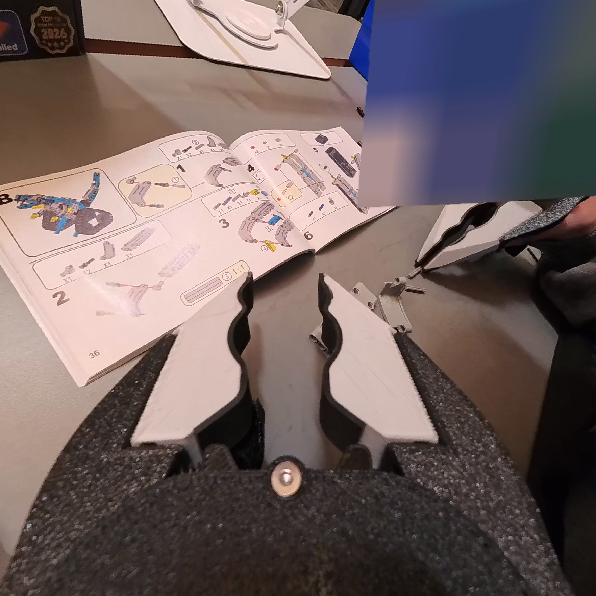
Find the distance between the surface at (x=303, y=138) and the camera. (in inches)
11.7 inches

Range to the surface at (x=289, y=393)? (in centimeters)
17.1 centimeters

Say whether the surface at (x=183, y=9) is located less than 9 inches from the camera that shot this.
no

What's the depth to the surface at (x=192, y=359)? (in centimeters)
8.1 centimeters

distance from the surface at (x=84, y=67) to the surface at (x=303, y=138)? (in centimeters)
19.9 centimeters

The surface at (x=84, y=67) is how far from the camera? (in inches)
8.9 inches

